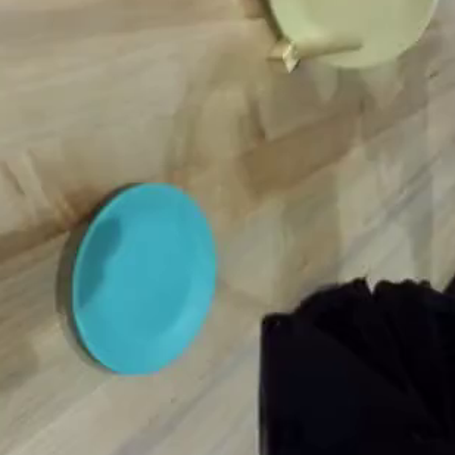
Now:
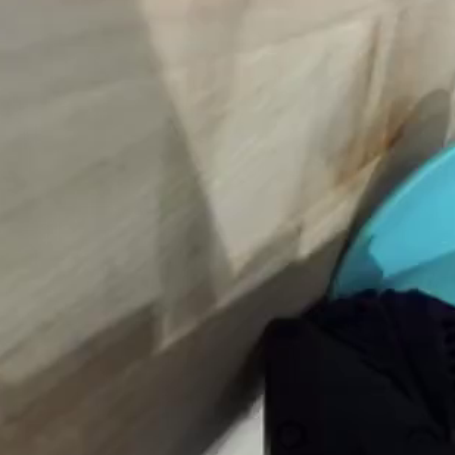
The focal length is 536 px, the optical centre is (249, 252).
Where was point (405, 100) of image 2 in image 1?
[86, 192]
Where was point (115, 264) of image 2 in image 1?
out of view
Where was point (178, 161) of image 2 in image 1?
out of view
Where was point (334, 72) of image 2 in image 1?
out of view
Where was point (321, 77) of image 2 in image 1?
out of view
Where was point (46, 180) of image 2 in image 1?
out of view
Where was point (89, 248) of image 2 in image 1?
out of view
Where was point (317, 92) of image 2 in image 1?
out of view
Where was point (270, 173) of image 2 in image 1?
out of view
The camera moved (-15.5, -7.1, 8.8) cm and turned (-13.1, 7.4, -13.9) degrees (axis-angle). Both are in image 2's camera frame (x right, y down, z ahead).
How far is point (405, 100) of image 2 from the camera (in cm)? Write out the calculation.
Match in image 1: (86, 192)
Lens distortion: small
Without the rotation = (86, 192) rotated by (13.1, -7.4, 13.9) degrees = (31, 5)
Shift in x = 31 - 405 = -374 px
Pixels from centre = 31 - 249 = -218 px
Depth = (focal length * move right - pixels from centre * move ahead) / shift = (536 * (-15.5) - (-218) * 8.8) / (-374) = (-8308 - (-1918.4)) / (-374) = -6389.6 / (-374) = 17.1 cm
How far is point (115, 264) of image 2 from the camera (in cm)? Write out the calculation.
Match in image 1: out of view, so can't triangulate
Depth by eye ≈ 8.2 cm
